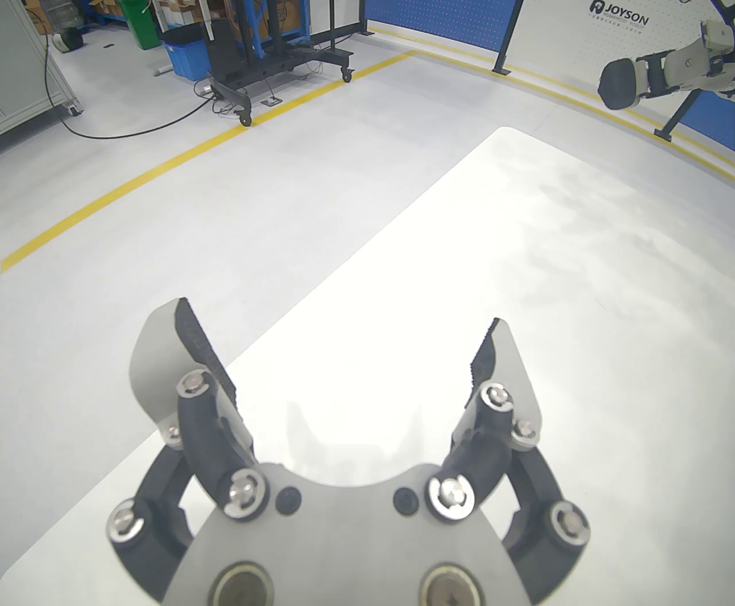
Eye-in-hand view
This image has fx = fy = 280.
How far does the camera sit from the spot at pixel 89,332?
About 96.0 centimetres.
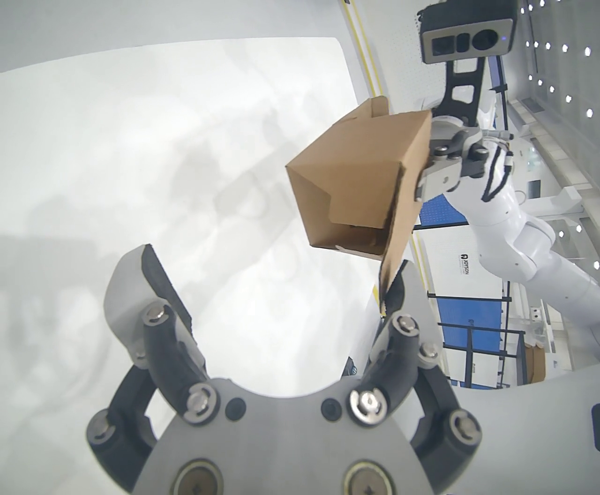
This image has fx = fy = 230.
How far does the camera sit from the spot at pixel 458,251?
About 314.4 centimetres.
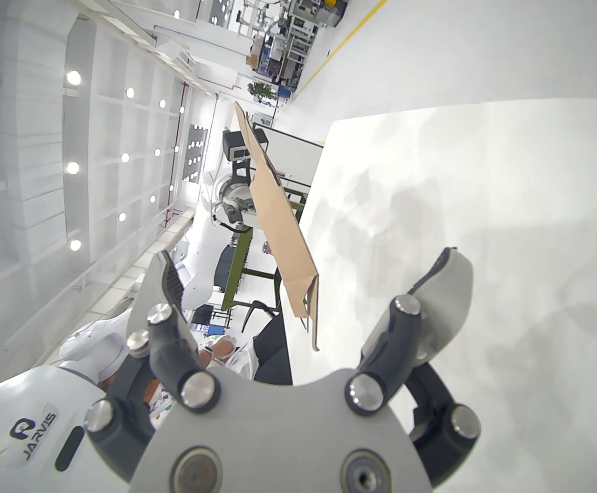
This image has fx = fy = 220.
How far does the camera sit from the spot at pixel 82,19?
About 316.0 centimetres.
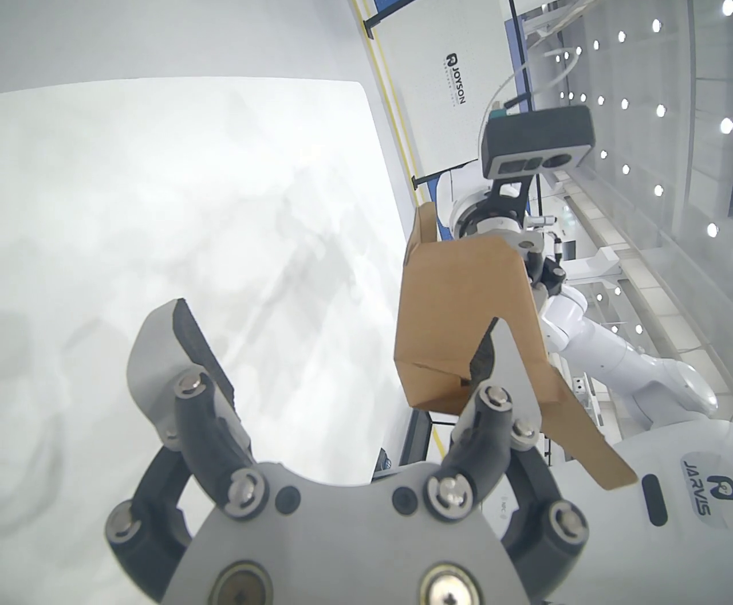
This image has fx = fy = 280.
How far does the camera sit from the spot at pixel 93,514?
About 14.6 centimetres.
